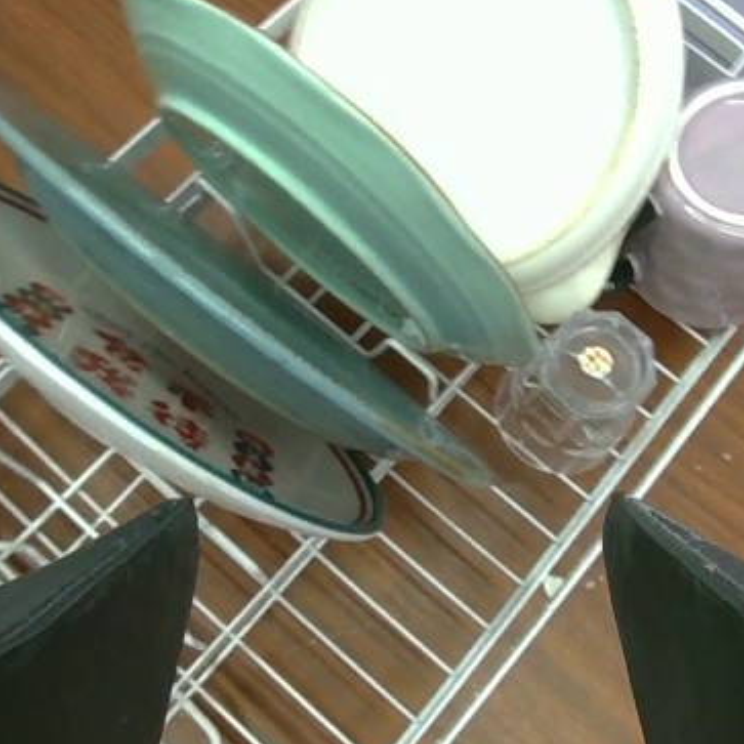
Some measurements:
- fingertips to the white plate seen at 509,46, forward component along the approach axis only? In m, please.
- About 0.245 m
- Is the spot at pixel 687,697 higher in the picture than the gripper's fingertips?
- No
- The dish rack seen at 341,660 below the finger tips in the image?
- Yes
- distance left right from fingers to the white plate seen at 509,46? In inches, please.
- Right: 1.7 in
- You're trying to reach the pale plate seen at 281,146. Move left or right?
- Left
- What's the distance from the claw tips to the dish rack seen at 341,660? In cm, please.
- About 27.4 cm
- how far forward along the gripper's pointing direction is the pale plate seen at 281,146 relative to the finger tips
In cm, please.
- About 12.5 cm
